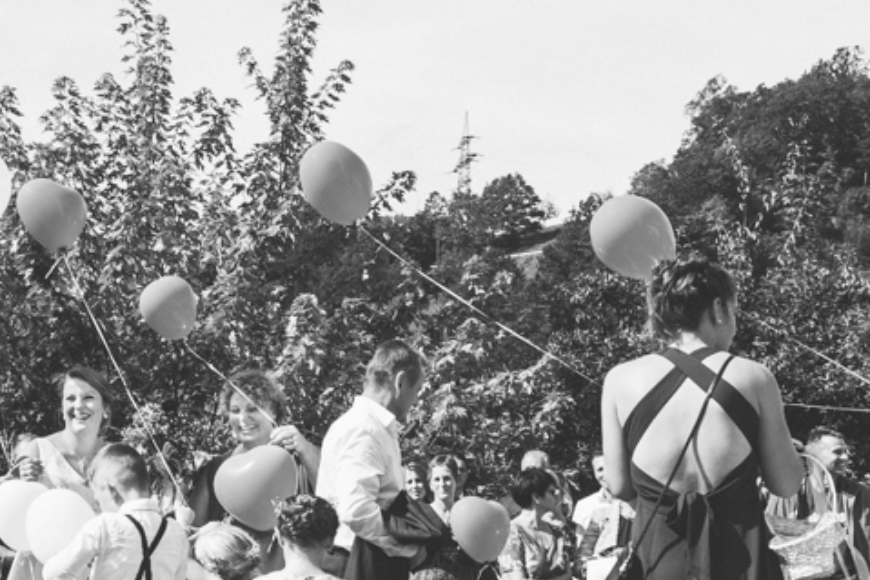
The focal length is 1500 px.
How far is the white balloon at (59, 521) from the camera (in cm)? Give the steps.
Edges: (30, 551), (83, 498)
True span ≈ 29.3 cm
Apparent span = √((83 − 30)² + (551 − 498)²) = 75 px
Distance from the camera = focal length × true span / apparent span = 1500 × 29.3 / 75 = 586.0 cm
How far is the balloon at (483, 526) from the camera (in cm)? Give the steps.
Edges: (479, 497), (479, 563)
True span ≈ 30.4 cm
Apparent span = 563 − 497 = 66 px
Distance from the camera = focal length × true span / apparent span = 1500 × 30.4 / 66 = 690.9 cm
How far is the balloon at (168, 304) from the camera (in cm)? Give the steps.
Edges: (168, 275), (168, 341)
True span ≈ 33.7 cm
Apparent span = 341 − 275 = 66 px
Distance from the camera = focal length × true span / apparent span = 1500 × 33.7 / 66 = 765.9 cm
